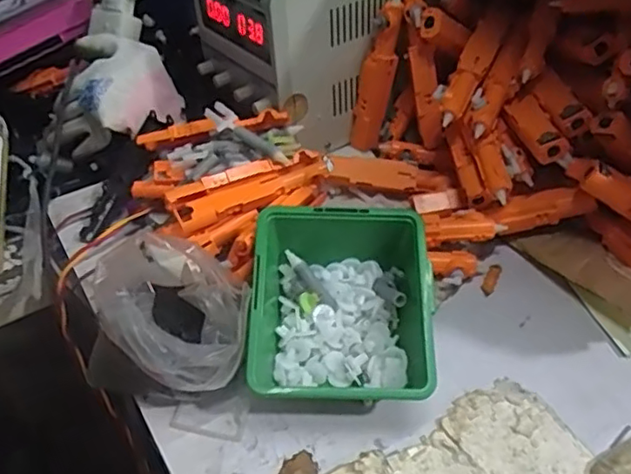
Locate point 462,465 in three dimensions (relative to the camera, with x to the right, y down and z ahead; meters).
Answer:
(0.086, 0.134, 0.357)

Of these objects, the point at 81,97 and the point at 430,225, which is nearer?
the point at 430,225

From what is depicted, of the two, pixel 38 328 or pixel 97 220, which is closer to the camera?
pixel 97 220

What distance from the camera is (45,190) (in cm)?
50.1

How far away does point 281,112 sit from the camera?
0.465 meters

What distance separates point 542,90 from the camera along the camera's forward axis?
453 millimetres

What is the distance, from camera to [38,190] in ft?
1.689

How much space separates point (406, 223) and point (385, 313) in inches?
2.42

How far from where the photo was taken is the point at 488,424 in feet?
1.229

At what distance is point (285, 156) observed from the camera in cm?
45.5

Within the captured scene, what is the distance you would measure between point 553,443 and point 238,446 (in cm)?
18.9

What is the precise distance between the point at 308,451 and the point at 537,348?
0.172 m

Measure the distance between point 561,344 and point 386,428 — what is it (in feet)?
0.454

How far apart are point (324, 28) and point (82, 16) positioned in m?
0.282

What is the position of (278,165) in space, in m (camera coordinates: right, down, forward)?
(-0.027, -0.053, 0.453)

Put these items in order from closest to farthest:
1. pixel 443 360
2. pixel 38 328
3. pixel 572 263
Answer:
pixel 443 360 → pixel 572 263 → pixel 38 328

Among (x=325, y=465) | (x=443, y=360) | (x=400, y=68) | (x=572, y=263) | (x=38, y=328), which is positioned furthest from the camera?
(x=38, y=328)

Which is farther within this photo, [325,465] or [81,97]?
[81,97]

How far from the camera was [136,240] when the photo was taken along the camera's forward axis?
369 millimetres

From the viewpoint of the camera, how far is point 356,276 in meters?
0.424

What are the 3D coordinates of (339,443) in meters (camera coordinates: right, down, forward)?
(0.015, 0.124, 0.367)

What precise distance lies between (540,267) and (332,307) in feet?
0.539

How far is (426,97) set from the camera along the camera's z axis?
0.487 meters
